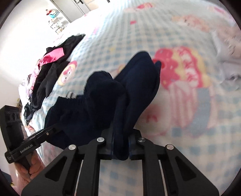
Operator: Determine whether point 136,144 is positioned at a distance of less than 0.03 m from the camera. Reply YES or NO.
Robot: NO
Operator: Is point 170,86 nearer than 0.22 m to the camera or not? Reply YES or NO.
Robot: YES
Operator: is point 106,152 closer than 0.03 m to the camera
Reply YES or NO.
Robot: NO
Operator: Is it the case that point 113,73 lies farther from the camera than point 145,125? Reply YES or NO.
Robot: YES
